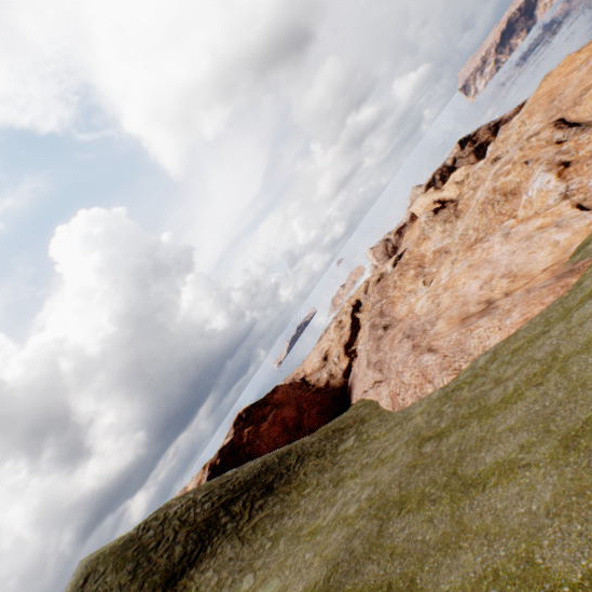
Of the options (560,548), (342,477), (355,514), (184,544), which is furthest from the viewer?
(184,544)

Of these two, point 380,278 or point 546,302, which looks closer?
point 546,302

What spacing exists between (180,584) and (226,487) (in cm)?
615

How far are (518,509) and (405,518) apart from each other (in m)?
3.90

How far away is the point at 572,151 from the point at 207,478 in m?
37.1

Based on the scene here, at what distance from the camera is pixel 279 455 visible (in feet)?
81.4

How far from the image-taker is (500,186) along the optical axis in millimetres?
26279

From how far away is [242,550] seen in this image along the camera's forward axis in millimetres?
17323

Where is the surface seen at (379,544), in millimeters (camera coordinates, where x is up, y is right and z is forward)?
(-6639, 2223, 9744)

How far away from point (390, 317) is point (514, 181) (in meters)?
16.2

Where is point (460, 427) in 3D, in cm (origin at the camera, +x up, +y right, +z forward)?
(-434, 548, 1191)

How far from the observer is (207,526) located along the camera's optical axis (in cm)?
2016

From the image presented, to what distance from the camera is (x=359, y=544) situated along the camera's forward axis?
33.7 feet

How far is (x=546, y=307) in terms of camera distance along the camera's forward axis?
45.0ft

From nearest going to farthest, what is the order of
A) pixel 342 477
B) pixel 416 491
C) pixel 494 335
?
1. pixel 416 491
2. pixel 494 335
3. pixel 342 477

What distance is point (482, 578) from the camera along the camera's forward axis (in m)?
6.28

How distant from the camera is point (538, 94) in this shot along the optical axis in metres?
35.4

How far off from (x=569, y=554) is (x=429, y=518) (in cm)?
441

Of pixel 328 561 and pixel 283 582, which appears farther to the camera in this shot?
pixel 283 582

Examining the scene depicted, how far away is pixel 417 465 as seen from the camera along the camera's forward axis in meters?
12.0

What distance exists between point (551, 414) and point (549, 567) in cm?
385

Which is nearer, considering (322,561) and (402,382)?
(322,561)

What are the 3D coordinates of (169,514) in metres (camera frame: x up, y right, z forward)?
(-14.10, -8.18, 22.93)
